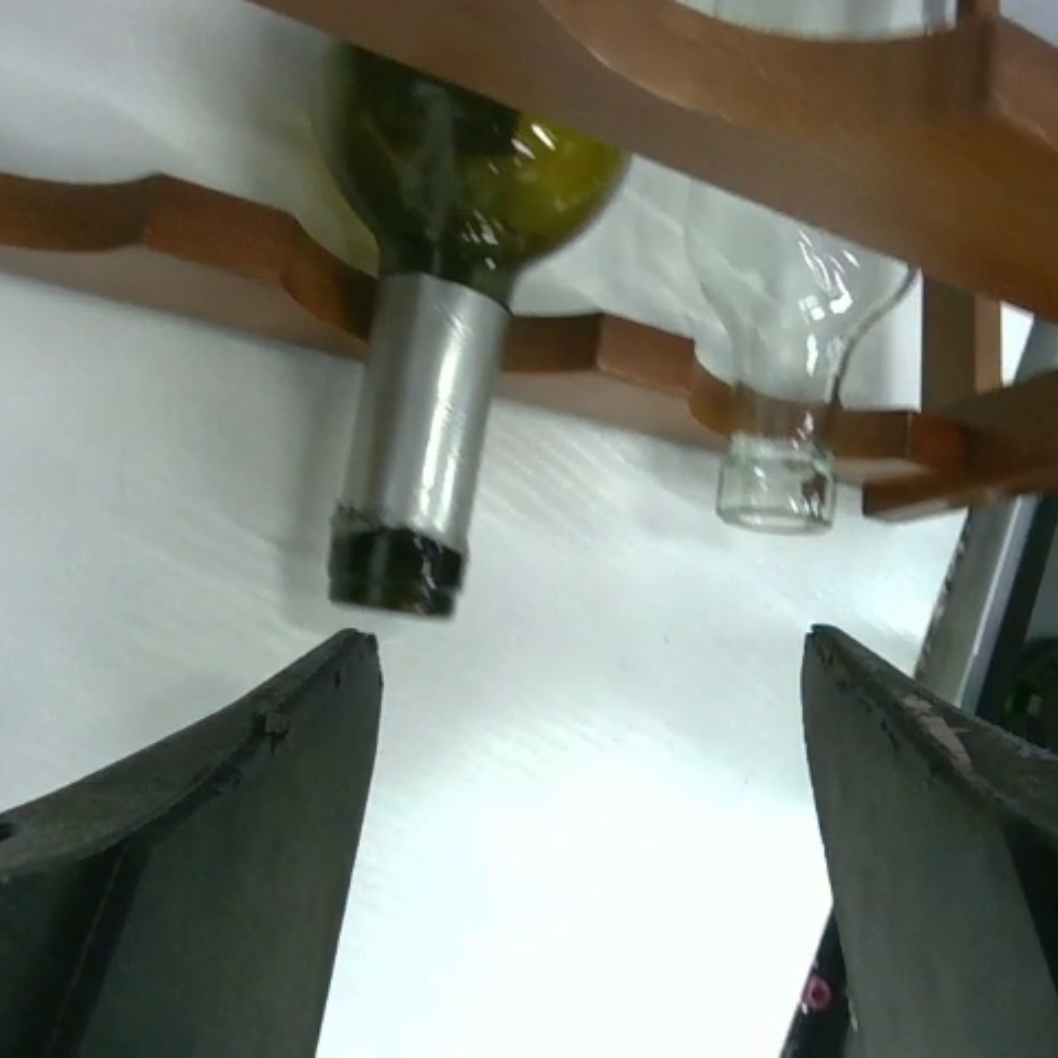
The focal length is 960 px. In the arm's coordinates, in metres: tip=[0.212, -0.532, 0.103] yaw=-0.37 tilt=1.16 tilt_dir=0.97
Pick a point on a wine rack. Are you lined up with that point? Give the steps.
Wine rack: at (946, 126)
Going straight down, the gripper lands at: (420, 684)
Gap right in the picture ~ 0.026 m
Gap up in the picture ~ 0.066 m
Picture right, in the arm's axes = (cos(yaw), sin(yaw)) = (cos(-0.37), sin(-0.37)) = (0.932, -0.362)
Picture up, in the arm's axes = (-sin(yaw), cos(yaw)) = (0.362, 0.932)
Move = gap right * picture right + gap up * picture up = 0.026 * (0.932, -0.362) + 0.066 * (0.362, 0.932) = (0.048, 0.052) m
New position = tip + move = (0.212, -0.532) + (0.048, 0.052) = (0.260, -0.480) m
Distance to move = sqrt(0.048**2 + 0.052**2) = 0.071 m
Lined up (within 0.02 m)? 0.071 >= 0.02, so no
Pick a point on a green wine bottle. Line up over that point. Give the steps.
Green wine bottle: at (472, 181)
Going straight down, the gripper lands at: (420, 684)
Gap right in the picture ~ -0.011 m, after correcting for the viewing angle (in raw pixels, the point is right of the landing spot)
Gap up in the picture ~ 0.095 m
Picture right, in the arm's axes = (cos(yaw), sin(yaw)) = (cos(-0.37), sin(-0.37)) = (0.932, -0.362)
Picture up, in the arm's axes = (-sin(yaw), cos(yaw)) = (0.362, 0.932)
Move = gap right * picture right + gap up * picture up = -0.011 * (0.932, -0.362) + 0.095 * (0.362, 0.932) = (0.024, 0.093) m
New position = tip + move = (0.212, -0.532) + (0.024, 0.093) = (0.236, -0.439) m
Distance to move = sqrt(0.024**2 + 0.093**2) = 0.096 m
Already lined up (within 0.02 m)? 0.096 >= 0.02, so no
